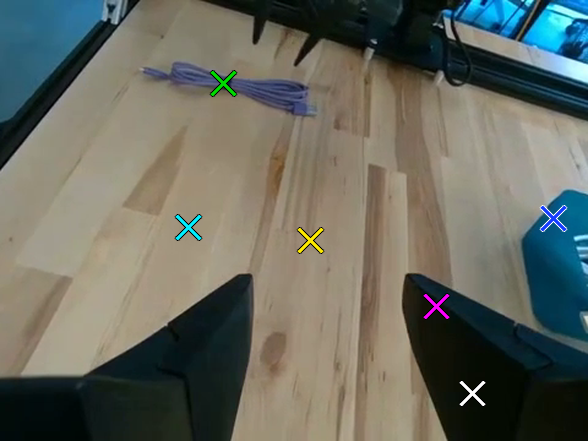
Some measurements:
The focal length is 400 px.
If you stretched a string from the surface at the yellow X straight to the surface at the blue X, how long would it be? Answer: 0.230 m.
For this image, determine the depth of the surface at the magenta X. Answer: 0.085 m.
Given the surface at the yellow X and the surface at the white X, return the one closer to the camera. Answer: The surface at the white X.
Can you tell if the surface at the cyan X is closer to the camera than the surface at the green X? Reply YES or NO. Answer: YES.
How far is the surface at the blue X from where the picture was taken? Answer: 0.369 m.
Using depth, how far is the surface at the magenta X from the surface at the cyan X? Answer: 0.273 m.
